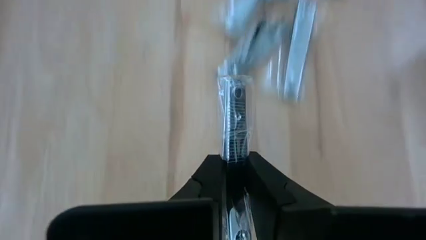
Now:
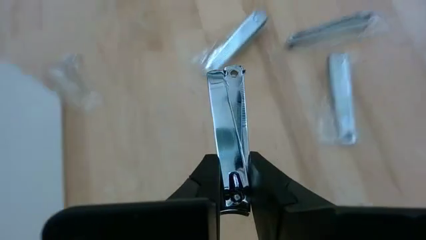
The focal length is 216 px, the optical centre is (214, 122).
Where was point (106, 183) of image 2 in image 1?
[17, 72]
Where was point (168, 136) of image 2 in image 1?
[103, 40]
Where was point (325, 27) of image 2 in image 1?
out of view
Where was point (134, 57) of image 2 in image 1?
out of view
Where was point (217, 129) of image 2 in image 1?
moved
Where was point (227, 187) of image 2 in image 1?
moved
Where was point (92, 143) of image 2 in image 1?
[11, 24]
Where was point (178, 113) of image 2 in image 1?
[121, 20]
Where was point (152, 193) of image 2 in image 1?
[67, 95]
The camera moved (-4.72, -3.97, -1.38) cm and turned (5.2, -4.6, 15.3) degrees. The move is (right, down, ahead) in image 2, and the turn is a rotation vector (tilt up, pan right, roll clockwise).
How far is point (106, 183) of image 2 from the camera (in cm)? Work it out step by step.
In image 1: (17, 72)
Lens distortion: small
Corrected for the turn = (17, 72) rotated by (-5.2, 4.6, -15.3) degrees = (44, 142)
Shift in x = 44 - 106 = -62 px
Pixels from centre = 44 - 214 = -170 px
Depth = (focal length * move right - pixels from centre * move ahead) / shift = (216 * (-4.72) - (-170) * (-1.38)) / (-62) = (-1019.52 - 234.6) / (-62) = -1254.12 / (-62) = 20.2 cm
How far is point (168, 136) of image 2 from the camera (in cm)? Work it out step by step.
In image 1: (103, 40)
Lens distortion: small
Corrected for the turn = (103, 40) rotated by (-5.2, 4.6, -15.3) degrees = (112, 92)
Shift in x = 112 - 168 = -56 px
Pixels from centre = 112 - 214 = -102 px
Depth = (focal length * move right - pixels from centre * move ahead) / shift = (216 * (-4.72) - (-102) * (-1.38)) / (-56) = (-1019.52 - 140.76) / (-56) = -1160.28 / (-56) = 20.7 cm
